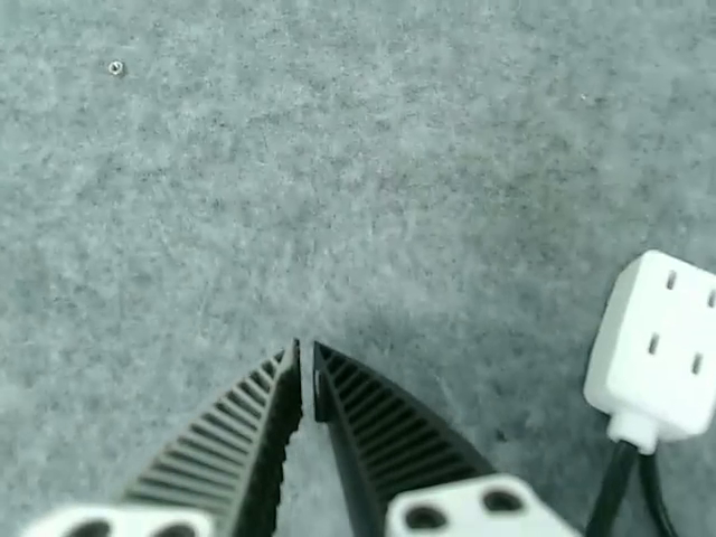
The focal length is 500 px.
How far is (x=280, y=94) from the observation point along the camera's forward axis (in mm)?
187

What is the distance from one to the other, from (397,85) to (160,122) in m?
0.088

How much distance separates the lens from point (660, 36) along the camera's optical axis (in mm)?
197

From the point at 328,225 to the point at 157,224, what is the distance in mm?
58

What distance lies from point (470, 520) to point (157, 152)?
16.0 cm

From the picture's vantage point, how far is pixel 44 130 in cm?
18.2

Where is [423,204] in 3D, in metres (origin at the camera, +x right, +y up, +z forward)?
(0.024, 0.023, 0.176)

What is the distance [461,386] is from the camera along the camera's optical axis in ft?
0.519

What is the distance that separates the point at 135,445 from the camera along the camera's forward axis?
152 millimetres

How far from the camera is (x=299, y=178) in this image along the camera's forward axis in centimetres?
17.8

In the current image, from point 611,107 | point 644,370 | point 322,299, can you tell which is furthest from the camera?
point 611,107

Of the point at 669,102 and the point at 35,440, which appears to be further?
the point at 669,102

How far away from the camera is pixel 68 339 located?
0.161 m

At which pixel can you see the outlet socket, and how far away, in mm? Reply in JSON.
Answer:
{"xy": [659, 350], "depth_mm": 141}

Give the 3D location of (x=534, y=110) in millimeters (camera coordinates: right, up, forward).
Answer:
(66, 59, 187)

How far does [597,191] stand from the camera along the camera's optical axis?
17.8cm

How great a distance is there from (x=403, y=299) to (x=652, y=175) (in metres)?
0.100
